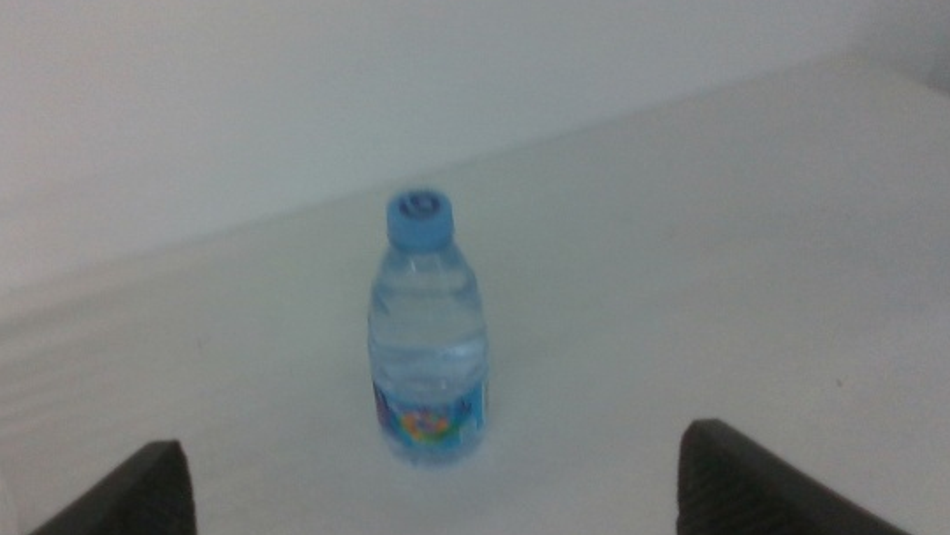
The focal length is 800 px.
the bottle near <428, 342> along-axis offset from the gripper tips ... 27.6 cm.
